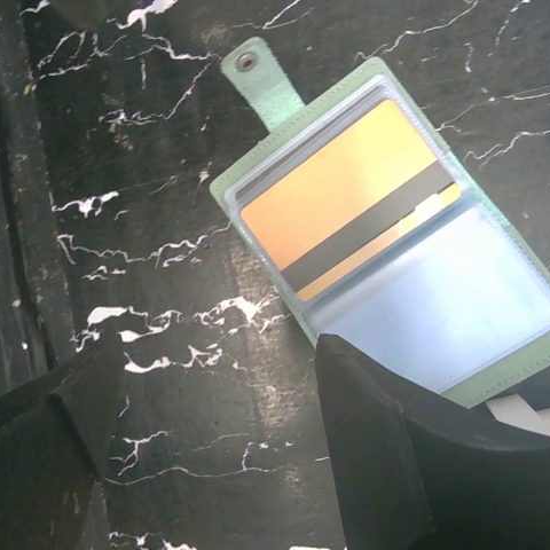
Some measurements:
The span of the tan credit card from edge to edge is 0.05 metres.
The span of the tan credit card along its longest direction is 0.09 metres.
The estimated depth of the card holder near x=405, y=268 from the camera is 0.22 metres.
